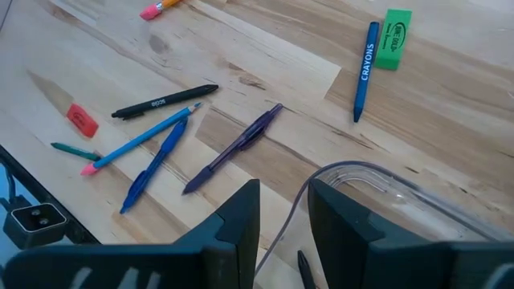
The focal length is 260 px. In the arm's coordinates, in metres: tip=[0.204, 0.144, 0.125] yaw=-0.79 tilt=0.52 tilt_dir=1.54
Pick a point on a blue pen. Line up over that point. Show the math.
Blue pen: at (368, 57)
Where the gripper would land: (330, 166)
Error right in the image ≈ 0.033 m
Error up in the image ≈ 0.097 m
Image right, in the arm's axes = (cos(yaw), sin(yaw)) = (cos(-0.79), sin(-0.79)) = (0.704, -0.710)
Image up, in the arm's axes = (-sin(yaw), cos(yaw)) = (0.710, 0.704)
Move = error right · image right + error up · image up = 0.033 · (0.704, -0.710) + 0.097 · (0.710, 0.704) = (0.092, 0.045) m
Goal = tip + move = (0.204, 0.144) + (0.092, 0.045) = (0.296, 0.189) m
Distance to move = √(0.092² + 0.045²) = 0.102 m
Already lined up (within 0.02 m)? 0.102 ≥ 0.02, so no
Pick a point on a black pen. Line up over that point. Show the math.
Black pen: at (132, 111)
Where the gripper would land: (330, 166)
Error right in the image ≈ -0.227 m
Error up in the image ≈ 0.059 m
Image right, in the arm's axes = (cos(yaw), sin(yaw)) = (cos(-0.79), sin(-0.79)) = (0.704, -0.710)
Image up, in the arm's axes = (-sin(yaw), cos(yaw)) = (0.710, 0.704)
Move = error right · image right + error up · image up = -0.227 · (0.704, -0.710) + 0.059 · (0.710, 0.704) = (-0.118, 0.203) m
Goal = tip + move = (0.204, 0.144) + (-0.118, 0.203) = (0.086, 0.347) m
Distance to move = √((-0.118)² + 0.203²) = 0.235 m
Already lined up (within 0.02 m)? 0.235 ≥ 0.02, so no
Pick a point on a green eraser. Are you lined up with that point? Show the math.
Green eraser: at (395, 27)
Where the gripper would land: (330, 166)
Error right in the image ≈ 0.055 m
Error up in the image ≈ 0.120 m
Image right, in the arm's axes = (cos(yaw), sin(yaw)) = (cos(-0.79), sin(-0.79)) = (0.704, -0.710)
Image up, in the arm's axes = (-sin(yaw), cos(yaw)) = (0.710, 0.704)
Move = error right · image right + error up · image up = 0.055 · (0.704, -0.710) + 0.120 · (0.710, 0.704) = (0.124, 0.045) m
Goal = tip + move = (0.204, 0.144) + (0.124, 0.045) = (0.328, 0.189) m
Distance to move = √(0.124² + 0.045²) = 0.132 m
Lined up (within 0.02 m)? 0.132 ≥ 0.02, so no
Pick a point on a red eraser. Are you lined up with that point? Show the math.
Red eraser: at (77, 116)
Where the gripper would land: (330, 166)
Error right in the image ≈ -0.326 m
Error up in the image ≈ 0.059 m
Image right, in the arm's axes = (cos(yaw), sin(yaw)) = (cos(-0.79), sin(-0.79)) = (0.704, -0.710)
Image up, in the arm's axes = (-sin(yaw), cos(yaw)) = (0.710, 0.704)
Move = error right · image right + error up · image up = -0.326 · (0.704, -0.710) + 0.059 · (0.710, 0.704) = (-0.188, 0.273) m
Goal = tip + move = (0.204, 0.144) + (-0.188, 0.273) = (0.016, 0.417) m
Distance to move = √((-0.188)² + 0.273²) = 0.331 m
Lined up (within 0.02 m)? 0.331 ≥ 0.02, so no
